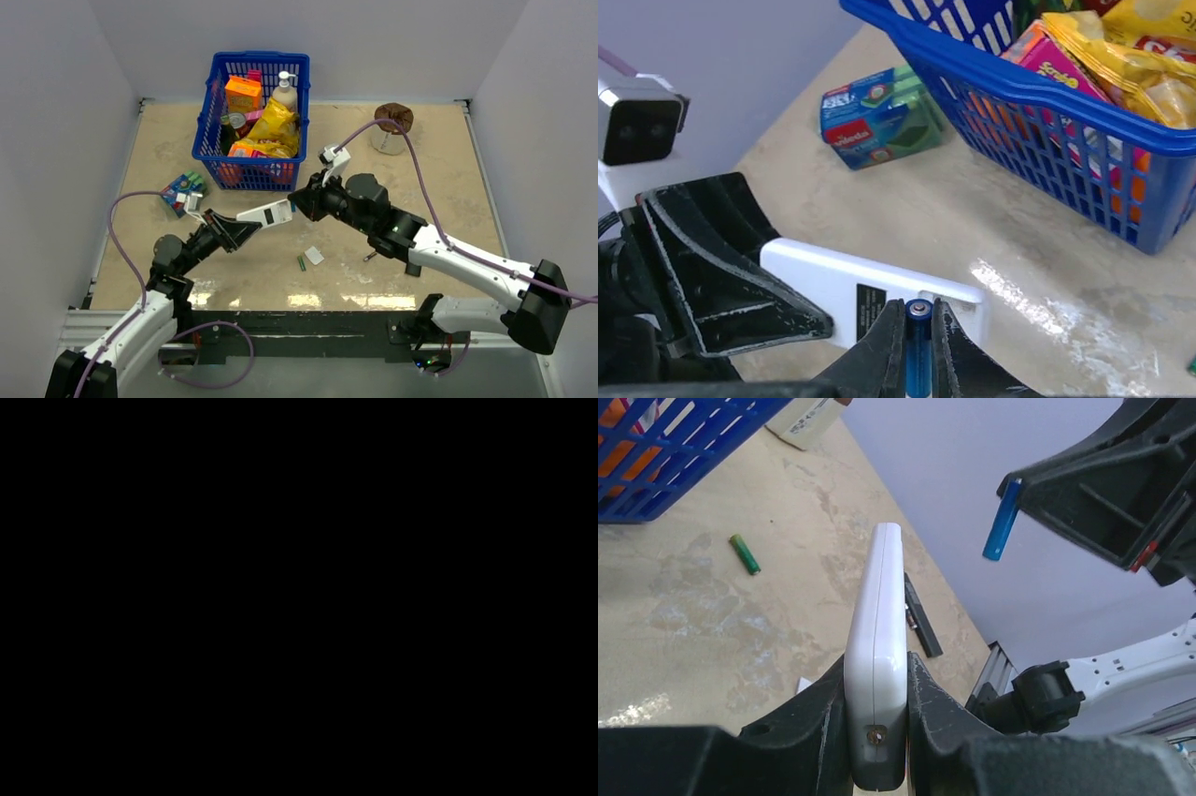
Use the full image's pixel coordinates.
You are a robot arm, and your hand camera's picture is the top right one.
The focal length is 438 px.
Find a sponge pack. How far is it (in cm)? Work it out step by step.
Location: (877, 113)
Edges: (865, 77), (891, 159)
Apparent size = √((891 - 865)² + (159 - 77)²) = 86 px
Actual size ≈ 9.2 cm
Distance from the camera = focal length × actual size / apparent size = 438 × 9.2 / 86 = 46.9 cm
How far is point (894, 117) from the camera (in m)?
0.452
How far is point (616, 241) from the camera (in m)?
0.279
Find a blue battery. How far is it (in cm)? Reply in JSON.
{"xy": [918, 346], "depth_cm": 13.3}
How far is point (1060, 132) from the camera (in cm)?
27.1
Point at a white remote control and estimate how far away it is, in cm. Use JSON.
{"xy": [821, 283], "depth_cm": 23.3}
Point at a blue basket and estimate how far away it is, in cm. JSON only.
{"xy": [1082, 141], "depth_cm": 26.1}
